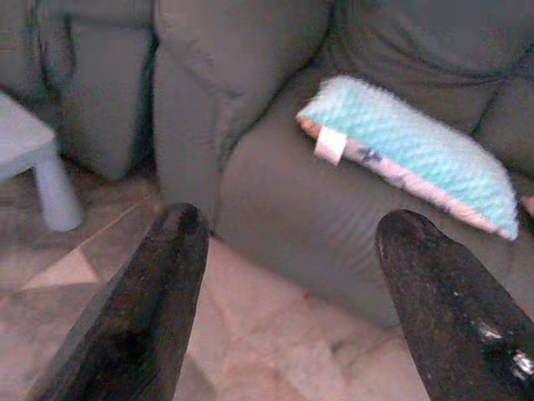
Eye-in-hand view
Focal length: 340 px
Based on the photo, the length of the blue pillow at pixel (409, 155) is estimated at 39.0 cm.
